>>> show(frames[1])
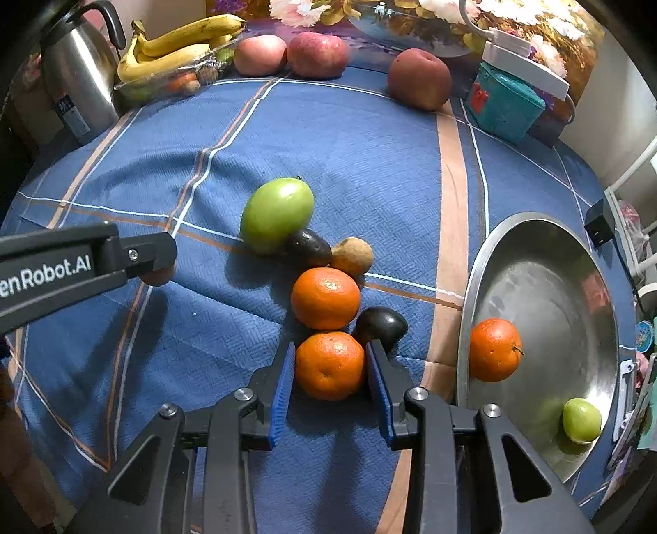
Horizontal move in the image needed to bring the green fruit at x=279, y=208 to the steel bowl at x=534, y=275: right.
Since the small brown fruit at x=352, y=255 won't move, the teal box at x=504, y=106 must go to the left in the image to meet it.
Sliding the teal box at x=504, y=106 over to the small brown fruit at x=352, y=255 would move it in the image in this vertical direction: down.
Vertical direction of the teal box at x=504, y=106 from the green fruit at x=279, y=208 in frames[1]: up
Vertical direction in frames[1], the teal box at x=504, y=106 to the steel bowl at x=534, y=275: down.
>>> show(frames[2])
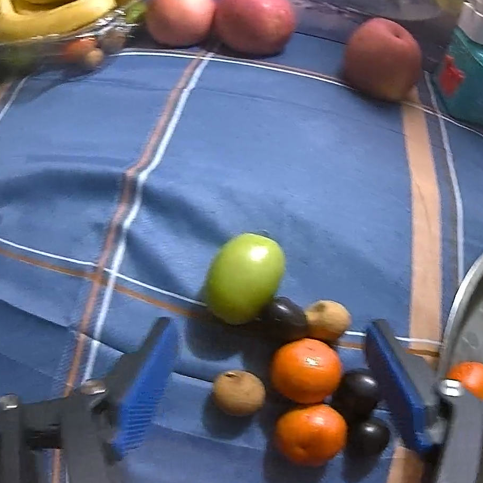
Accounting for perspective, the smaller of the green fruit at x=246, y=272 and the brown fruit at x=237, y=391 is the brown fruit.
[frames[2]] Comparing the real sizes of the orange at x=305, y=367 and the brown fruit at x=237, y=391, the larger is the orange.
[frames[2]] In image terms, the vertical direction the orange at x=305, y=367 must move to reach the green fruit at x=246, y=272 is up.
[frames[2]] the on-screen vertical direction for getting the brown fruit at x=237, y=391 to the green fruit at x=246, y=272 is up
